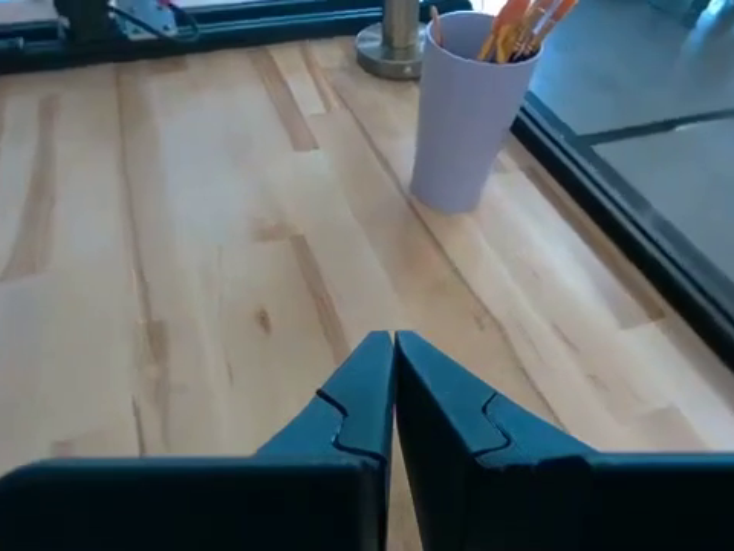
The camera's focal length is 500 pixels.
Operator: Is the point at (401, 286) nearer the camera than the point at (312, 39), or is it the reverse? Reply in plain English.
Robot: Between the point at (401, 286) and the point at (312, 39), the lens is nearest to the point at (401, 286).
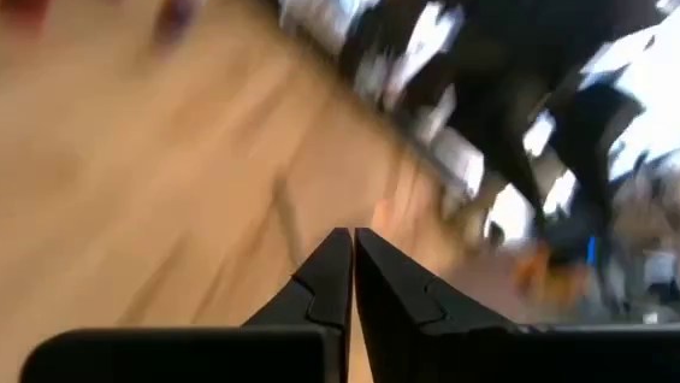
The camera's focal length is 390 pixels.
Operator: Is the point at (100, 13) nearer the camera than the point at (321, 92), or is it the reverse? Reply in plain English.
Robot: Between the point at (100, 13) and the point at (321, 92), the lens is nearest to the point at (100, 13).
